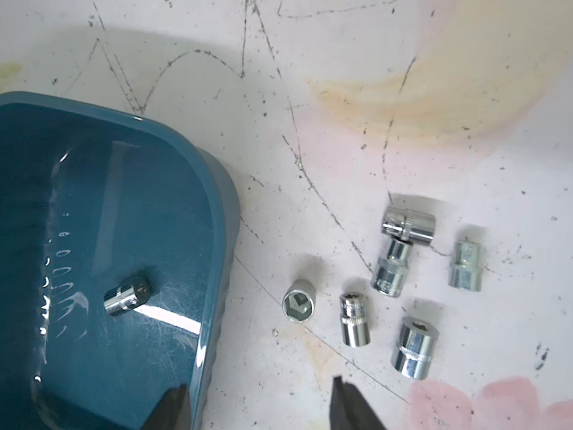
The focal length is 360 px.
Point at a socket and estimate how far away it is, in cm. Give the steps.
Pixel: (125, 299)
Edges: (105, 308), (148, 284)
Apparent size = √((148 − 105)² + (308 − 284)²) = 49 px
True size ≈ 3.1 cm
Distance = focal length × true size ÷ apparent size = 360 × 3.1 ÷ 49 = 22.8 cm
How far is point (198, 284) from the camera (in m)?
0.24
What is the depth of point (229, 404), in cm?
24.6
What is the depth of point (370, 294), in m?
0.21
